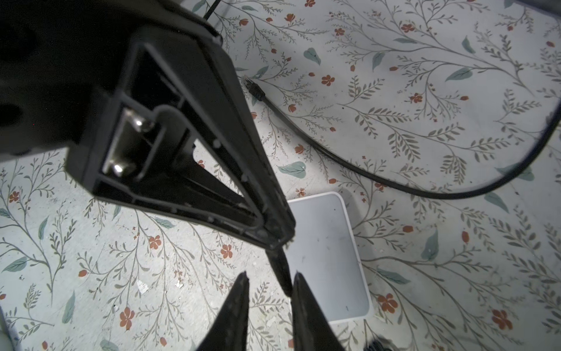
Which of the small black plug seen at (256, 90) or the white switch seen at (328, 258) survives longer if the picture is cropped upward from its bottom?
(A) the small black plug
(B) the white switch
A
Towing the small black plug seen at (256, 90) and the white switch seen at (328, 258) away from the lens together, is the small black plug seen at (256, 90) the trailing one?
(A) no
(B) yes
A
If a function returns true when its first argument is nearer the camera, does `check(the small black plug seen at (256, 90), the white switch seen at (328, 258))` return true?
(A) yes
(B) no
B
